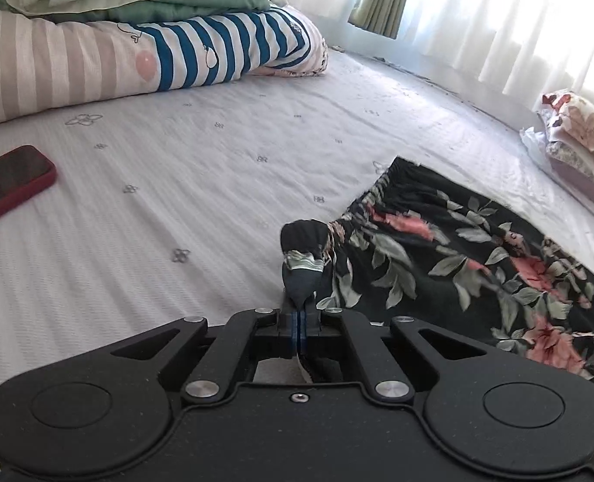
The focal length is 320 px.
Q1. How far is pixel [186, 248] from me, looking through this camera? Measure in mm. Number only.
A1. 223

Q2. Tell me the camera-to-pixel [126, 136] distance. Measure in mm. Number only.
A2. 309

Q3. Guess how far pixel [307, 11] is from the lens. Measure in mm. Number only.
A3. 1094

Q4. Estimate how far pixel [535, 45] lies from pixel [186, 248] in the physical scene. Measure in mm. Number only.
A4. 1596

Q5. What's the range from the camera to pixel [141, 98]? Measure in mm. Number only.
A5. 394

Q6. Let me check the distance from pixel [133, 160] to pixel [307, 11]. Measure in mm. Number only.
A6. 1204

